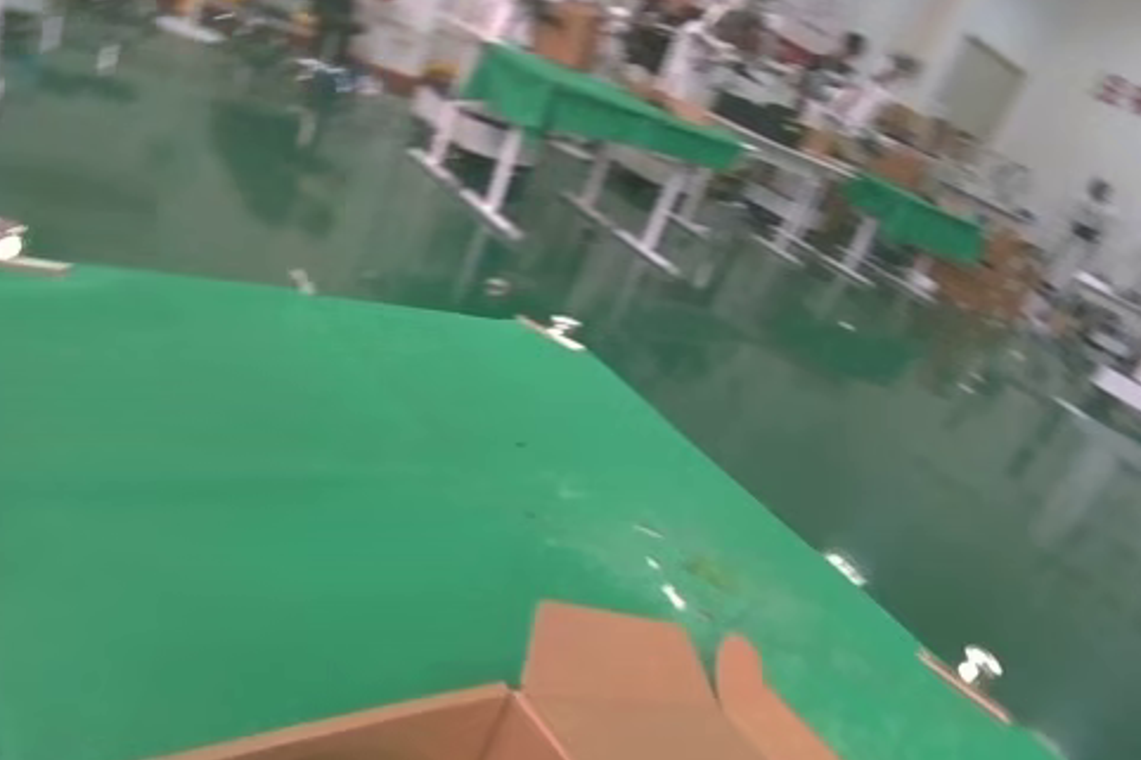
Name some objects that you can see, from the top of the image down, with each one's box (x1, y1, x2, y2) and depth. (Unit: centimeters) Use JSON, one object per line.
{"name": "open cardboard box", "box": [533, 2, 604, 71], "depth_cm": 451.8}
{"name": "green covered table", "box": [414, 43, 743, 272], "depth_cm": 383.1}
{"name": "green covered table", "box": [831, 175, 985, 279], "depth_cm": 540.5}
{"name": "white robot", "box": [1049, 178, 1120, 291], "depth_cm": 496.4}

